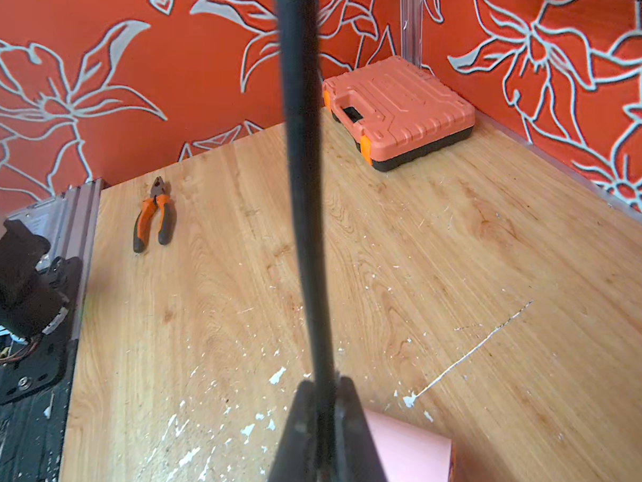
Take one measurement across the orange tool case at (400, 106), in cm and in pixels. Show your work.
True size ≈ 19.5 cm
Edge pixels: (346, 129), (446, 87)
Size in the image = sqrt((446 - 346)^2 + (129 - 87)^2) = 108 px
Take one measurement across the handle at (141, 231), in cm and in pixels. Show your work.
True size ≈ 9.7 cm
Edge pixels: (136, 253), (149, 198)
Size in the image = sqrt((149 - 136)^2 + (253 - 198)^2) = 57 px
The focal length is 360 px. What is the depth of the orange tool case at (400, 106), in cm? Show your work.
Distance = focal length * true size / size in the image = 360 * 19.5 / 108 = 65.0 cm
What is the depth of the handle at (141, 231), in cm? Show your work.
Distance = focal length * true size / size in the image = 360 * 9.7 / 57 = 61.3 cm
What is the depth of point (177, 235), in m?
0.575
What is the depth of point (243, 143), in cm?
73.8
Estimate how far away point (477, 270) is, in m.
0.439
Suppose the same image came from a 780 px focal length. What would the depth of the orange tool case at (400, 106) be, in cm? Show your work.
Distance = focal length * true size / size in the image = 780 * 19.5 / 108 = 140.8 cm
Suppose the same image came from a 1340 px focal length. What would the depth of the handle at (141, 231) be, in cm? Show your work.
Distance = focal length * true size / size in the image = 1340 * 9.7 / 57 = 228.0 cm
